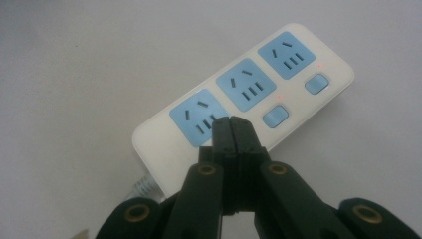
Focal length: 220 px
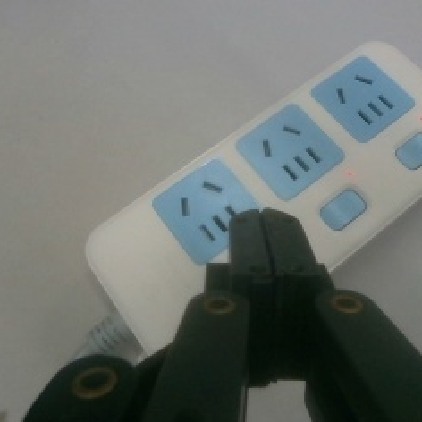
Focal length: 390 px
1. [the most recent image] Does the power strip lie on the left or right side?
right
